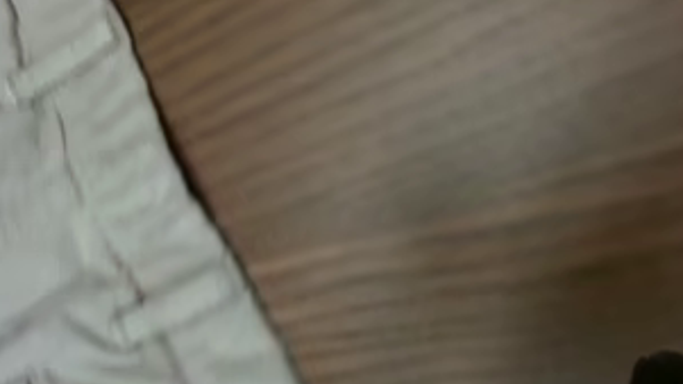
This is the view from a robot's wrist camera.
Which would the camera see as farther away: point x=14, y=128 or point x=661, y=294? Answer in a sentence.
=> Depth comparison of point x=14, y=128 and point x=661, y=294: the farther is point x=14, y=128.
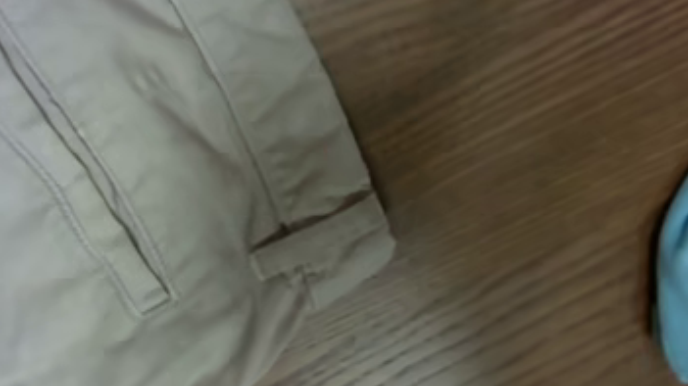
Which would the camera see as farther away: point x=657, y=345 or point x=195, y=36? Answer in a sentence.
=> Depth comparison of point x=657, y=345 and point x=195, y=36: the farther is point x=657, y=345.
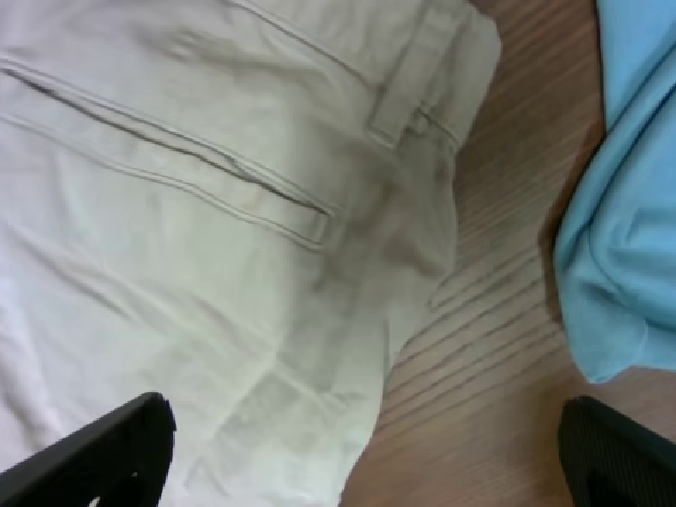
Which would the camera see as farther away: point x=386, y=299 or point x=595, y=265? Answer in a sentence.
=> Depth comparison of point x=386, y=299 and point x=595, y=265: the farther is point x=386, y=299.
